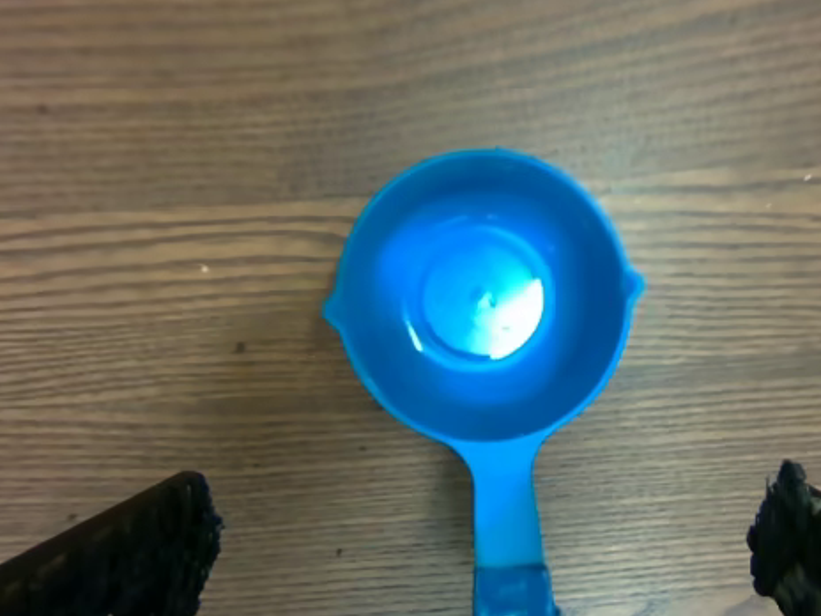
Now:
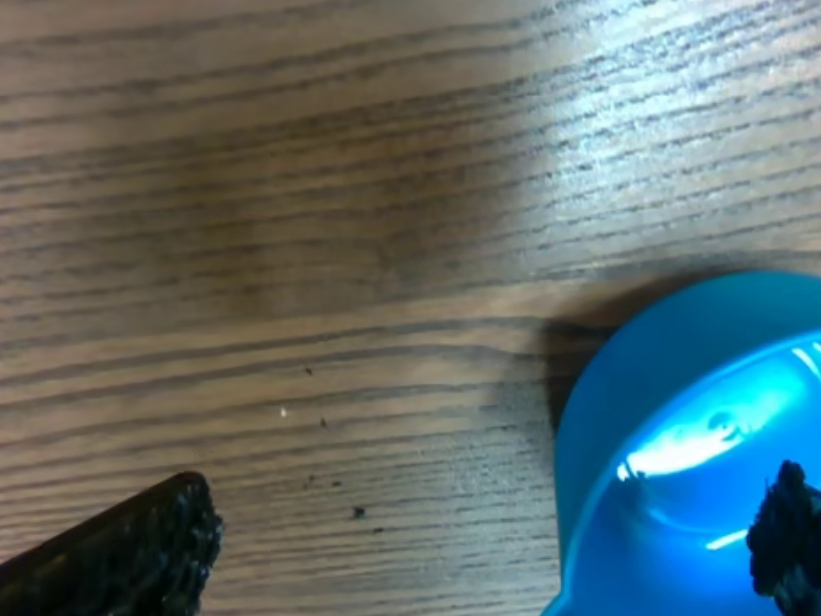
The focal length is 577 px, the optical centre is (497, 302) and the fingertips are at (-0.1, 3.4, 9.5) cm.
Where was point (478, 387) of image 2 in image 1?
[328, 260]
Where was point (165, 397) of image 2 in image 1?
[130, 253]
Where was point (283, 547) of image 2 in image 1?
[184, 372]
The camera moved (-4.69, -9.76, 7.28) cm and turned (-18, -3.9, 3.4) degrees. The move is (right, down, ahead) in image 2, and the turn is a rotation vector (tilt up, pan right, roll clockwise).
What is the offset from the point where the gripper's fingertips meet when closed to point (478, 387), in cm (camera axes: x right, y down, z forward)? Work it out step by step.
Match in image 1: (328, 260)
Lens distortion: small
Without the rotation = (328, 260) rotated by (18, 3.9, -3.4) degrees = (352, 80)
Parallax in y = 80 - 387 = -307 px
Pixels from centre = 80 - 302 = -222 px
Depth = (focal length · move down - pixels from centre · move ahead) / parallax = (577 · (-9.76) - (-222) · 7.28) / (-307) = (-5631.52 - (-1616.16)) / (-307) = -4015.36 / (-307) = 13.1 cm
Right of the camera = (x - centre x) · depth / focal length = (478 - 497) · 13.1 / 577 = -0.4 cm
Down from the camera = (y - centre y) · depth / focal length = (387 - 302) · 13.1 / 577 = 1.9 cm
Offset = (right, down, depth) - fingertips = (-0.4, 1.9, 13.1) - (-0.1, 3.4, 9.5) = (-0.3, -1.5, 3.6) cm
If I closed now, would that point be between the fingertips? no
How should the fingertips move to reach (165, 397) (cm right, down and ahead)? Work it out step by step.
Match in image 1: (130, 253)
Lens distortion: small
Without the rotation = (130, 253) rotated by (18, 3.9, -3.4) degrees = (151, 88)
Parallax in y = 88 - 397 = -309 px
Pixels from centre = 88 - 302 = -214 px
Depth = (focal length · move down - pixels from centre · move ahead) / parallax = (577 · (-9.76) - (-214) · 7.28) / (-309) = (-5631.52 - (-1557.92)) / (-309) = -4073.6 / (-309) = 13.2 cm
Right of the camera = (x - centre x) · depth / focal length = (165 - 497) · 13.2 / 577 = -7.6 cm
Down from the camera = (y - centre y) · depth / focal length = (397 - 302) · 13.2 / 577 = 2.2 cm
Offset = (right, down, depth) - fingertips = (-7.6, 2.2, 13.2) - (-0.1, 3.4, 9.5) = (-7.5, -1.2, 3.7) cm
If I closed now, would that point be between the fingertips? no
